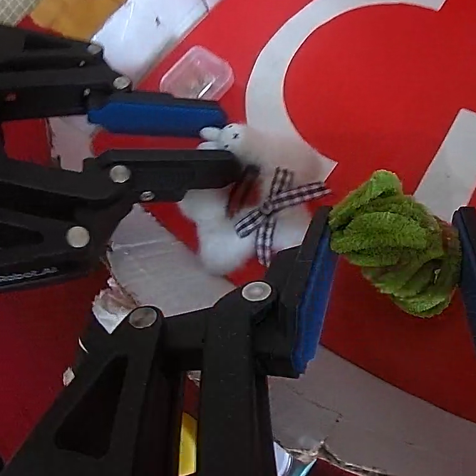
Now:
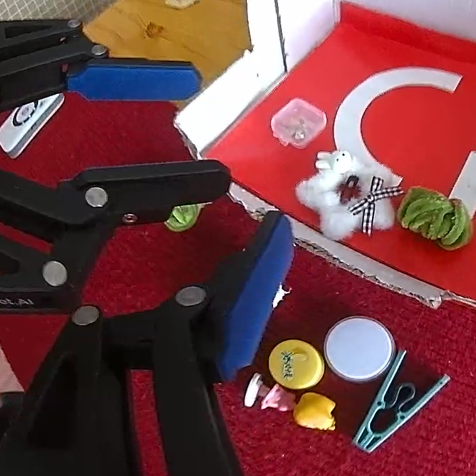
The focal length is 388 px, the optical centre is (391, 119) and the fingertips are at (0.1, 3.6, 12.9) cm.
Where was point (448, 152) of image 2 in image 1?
[421, 112]
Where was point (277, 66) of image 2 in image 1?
[191, 4]
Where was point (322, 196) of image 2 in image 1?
[201, 204]
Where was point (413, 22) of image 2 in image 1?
out of view
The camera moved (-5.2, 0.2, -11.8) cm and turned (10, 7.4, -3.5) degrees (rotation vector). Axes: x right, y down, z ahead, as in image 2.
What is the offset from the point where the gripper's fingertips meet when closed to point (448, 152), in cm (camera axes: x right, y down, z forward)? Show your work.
Same point in image 1: (421, 112)
Lens distortion: small
Without the rotation = (421, 112) rotated by (-10, -7.4, 3.5) degrees = (369, 181)
Parallax in x = 369 - 448 = -79 px
Pixels from centre = 369 - 391 = -22 px
Depth = (focal length * move right - pixels from centre * move ahead) / parallax = (388 * (-5.2) - (-22) * (-11.8)) / (-79) = (-2017.6 - 259.6) / (-79) = -2277.2 / (-79) = 28.8 cm
Right of the camera = (x - centre x) * depth / focal length = (448 - 391) * 28.8 / 388 = 4.2 cm
Down from the camera = (y - centre y) * depth / focal length = (152 - 119) * 28.8 / 388 = 2.4 cm
From the fingertips = (right, down, depth) - fingertips = (4.2, 2.4, 28.8) - (0.1, 3.6, 12.9) = (4.1, -1.2, 15.9) cm
Between the fingers? no
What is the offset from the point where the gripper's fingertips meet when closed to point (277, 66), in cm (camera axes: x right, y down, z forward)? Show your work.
Same point in image 1: (191, 4)
Lens distortion: too large to triangulate
Depth ~ 32.8 cm
Right of the camera ~ -10.0 cm
Down from the camera ~ -4.7 cm
From the fingertips = (right, down, depth) - fingertips = (-10.0, -4.7, 32.8) - (0.1, 3.6, 12.9) = (-10.1, -8.3, 19.9) cm
Between the fingers? no
